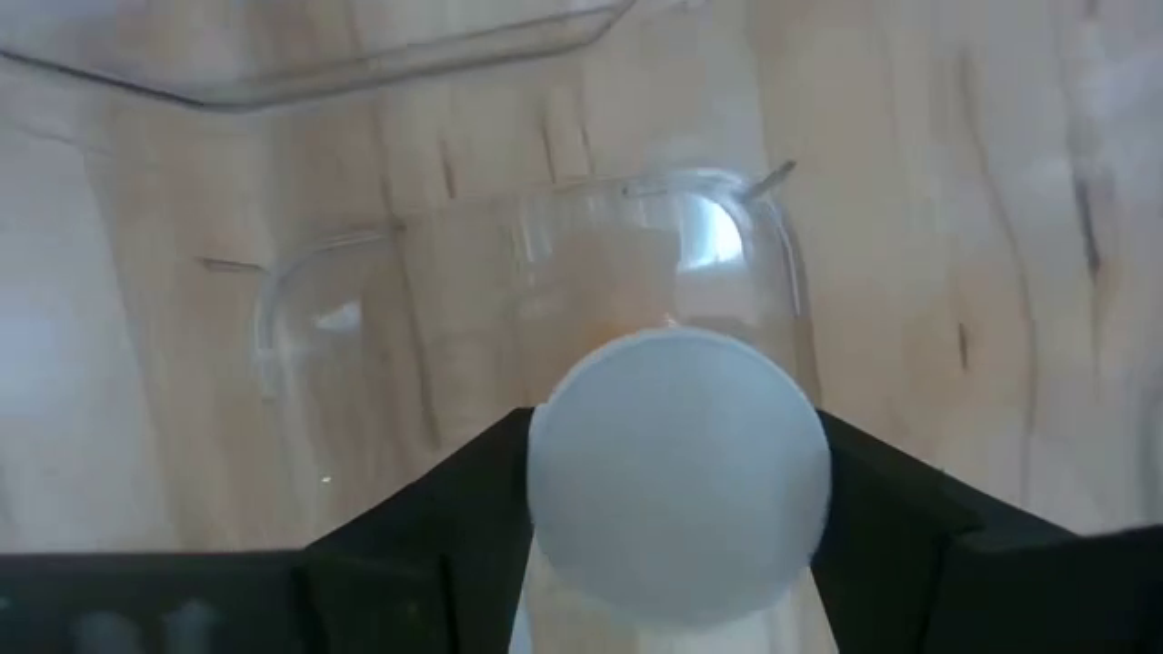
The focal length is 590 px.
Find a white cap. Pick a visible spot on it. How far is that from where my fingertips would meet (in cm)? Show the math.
Where the fingertips would meet: pixel (642, 430), depth: about 10.9 cm
White cap: pixel (680, 465), depth: about 8.4 cm
Forward = object depth - fingertip depth = 8.4 - 10.9 = -2.5 cm
Right of the fingertips: about 0.3 cm
Down from the fingertips: about 0.1 cm
Total distance = sqrt(forward^2 + right^2 + down^2) = sqrt((-2.5)^2 + 0.3^2 + 0.1^2) = 2.5 cm
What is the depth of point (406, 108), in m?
0.154
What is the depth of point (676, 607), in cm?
8.4
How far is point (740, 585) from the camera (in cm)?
8.4
